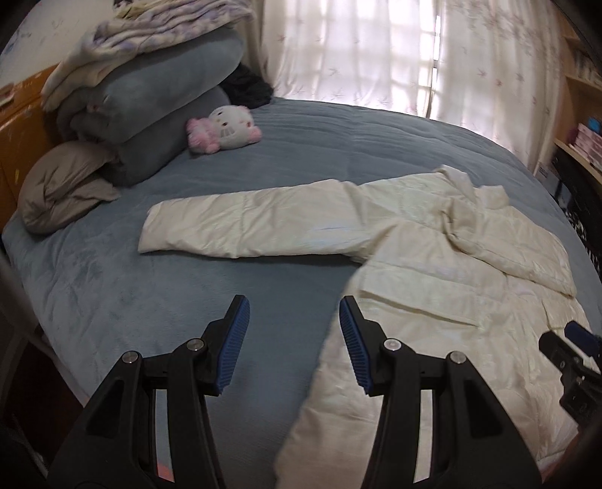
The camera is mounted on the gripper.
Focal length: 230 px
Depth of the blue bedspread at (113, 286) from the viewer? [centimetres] Roughly 32.9 cm from the viewpoint.
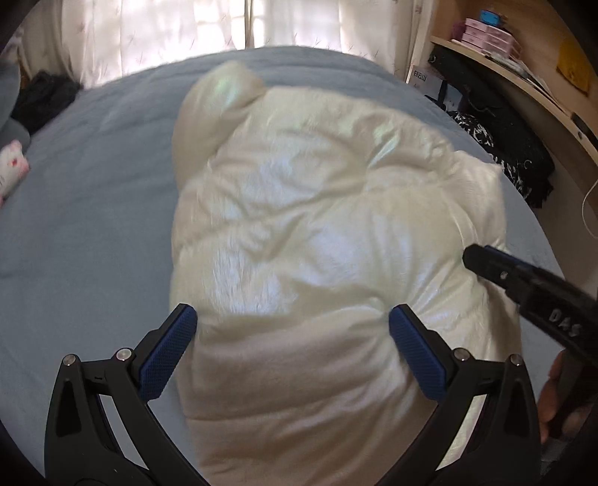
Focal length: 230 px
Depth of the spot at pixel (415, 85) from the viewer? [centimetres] Roughly 112.5 cm from the viewpoint.
